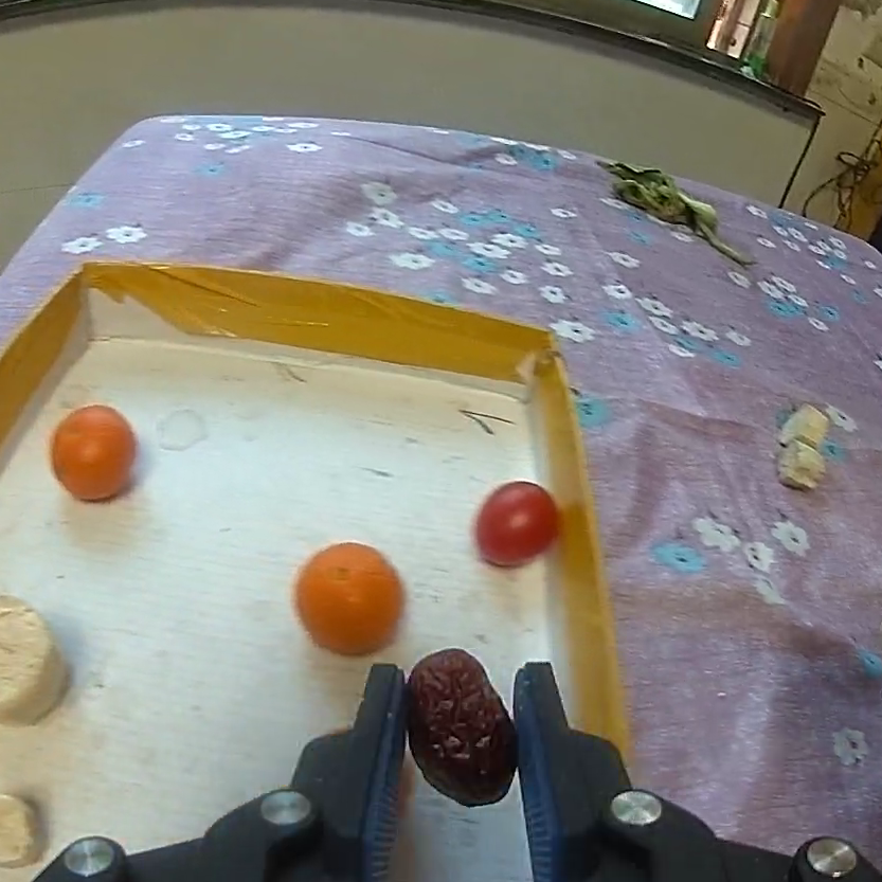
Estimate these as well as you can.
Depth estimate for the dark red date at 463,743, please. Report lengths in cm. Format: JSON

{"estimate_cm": 10.4}

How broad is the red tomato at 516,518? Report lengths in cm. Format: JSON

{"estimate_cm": 3.0}

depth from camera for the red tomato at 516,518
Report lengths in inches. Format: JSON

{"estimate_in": 9.1}

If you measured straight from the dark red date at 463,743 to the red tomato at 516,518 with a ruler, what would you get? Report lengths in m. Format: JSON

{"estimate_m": 0.134}

